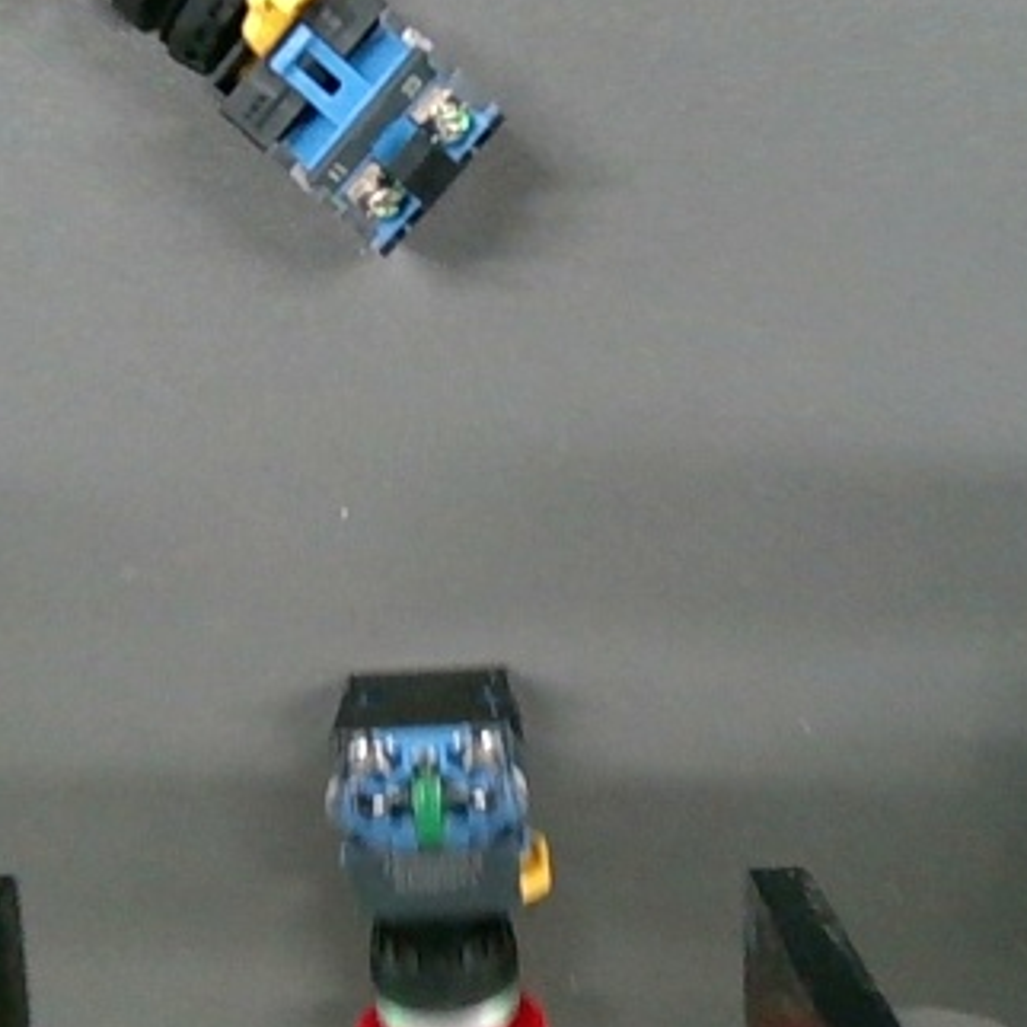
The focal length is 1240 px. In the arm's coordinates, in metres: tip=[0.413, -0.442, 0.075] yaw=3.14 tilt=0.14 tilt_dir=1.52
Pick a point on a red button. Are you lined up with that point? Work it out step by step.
Red button: pixel (438, 881)
Spot straight below the gripper: (410, 759)
Offset right in the image ≈ 0.005 m
Offset up in the image ≈ -0.024 m
Image right, in the arm's axes = (cos(yaw), sin(yaw)) = (cos(3.14), sin(3.14)) = (-1.000, 0.002)
Image up, in the arm's axes = (-sin(yaw), cos(yaw)) = (-0.002, -1.000)
Move = offset right * image right + offset up * image up = 0.005 * (-1.000, 0.002) + (-0.024) * (-0.002, -1.000) = (-0.005, 0.024) m
Goal = tip + move = (0.413, -0.442) + (-0.005, 0.024) = (0.408, -0.418) m
Length of the move = sqrt((-0.005)^2 + 0.024^2) = 0.025 m
Lined up (within 0.02 m)? 0.025 >= 0.02, so no
